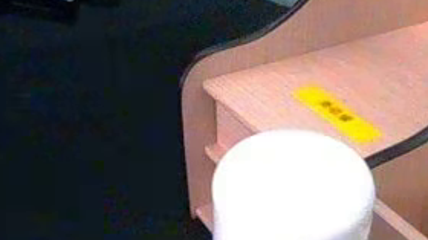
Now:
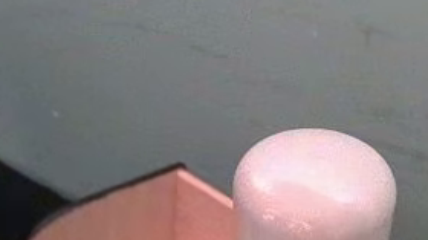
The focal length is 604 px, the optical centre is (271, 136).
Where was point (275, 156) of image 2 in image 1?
moved
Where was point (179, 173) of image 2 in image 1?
out of view
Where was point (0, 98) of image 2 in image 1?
out of view
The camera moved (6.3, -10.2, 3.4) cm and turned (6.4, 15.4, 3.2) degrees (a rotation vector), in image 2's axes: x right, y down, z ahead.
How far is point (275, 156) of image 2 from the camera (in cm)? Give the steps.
In image 1: it moved, so can't triangulate
Estimated depth ≈ 12.3 cm
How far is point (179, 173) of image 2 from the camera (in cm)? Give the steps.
In image 1: out of view, so can't triangulate
Estimated depth ≈ 33.5 cm
